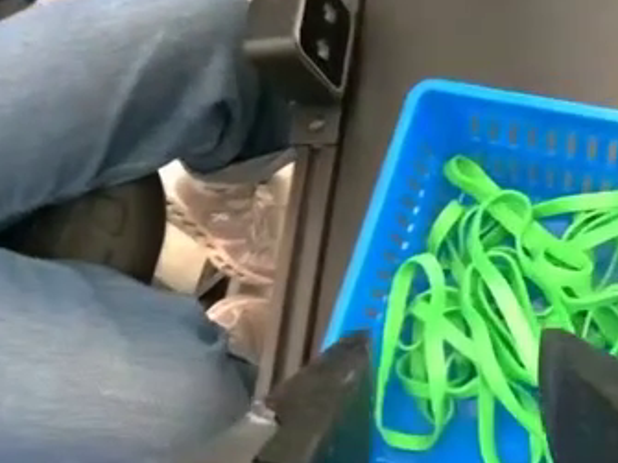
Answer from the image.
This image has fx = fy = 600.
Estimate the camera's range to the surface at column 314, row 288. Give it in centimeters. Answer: The surface at column 314, row 288 sits about 26.9 cm away.
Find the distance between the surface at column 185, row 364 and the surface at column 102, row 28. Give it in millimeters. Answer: Approximately 292 mm.
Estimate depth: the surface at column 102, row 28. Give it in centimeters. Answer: 53.8 cm, roughly.
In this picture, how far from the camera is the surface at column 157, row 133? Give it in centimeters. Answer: 57.5 cm from the camera.
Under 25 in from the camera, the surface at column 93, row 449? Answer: yes
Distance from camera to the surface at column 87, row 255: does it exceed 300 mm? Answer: yes
